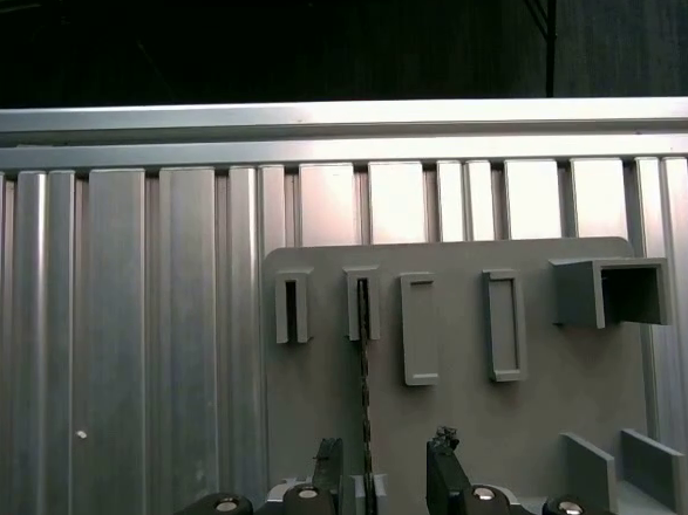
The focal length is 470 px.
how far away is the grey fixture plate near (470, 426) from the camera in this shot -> about 0.251m
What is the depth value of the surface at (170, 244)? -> about 0.261m
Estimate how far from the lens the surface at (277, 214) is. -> about 0.263m
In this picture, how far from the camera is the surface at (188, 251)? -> about 0.260m
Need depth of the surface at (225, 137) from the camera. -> about 0.271m
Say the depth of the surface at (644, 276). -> about 0.230m
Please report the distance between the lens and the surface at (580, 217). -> about 0.266m
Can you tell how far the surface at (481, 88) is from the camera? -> about 1.106m
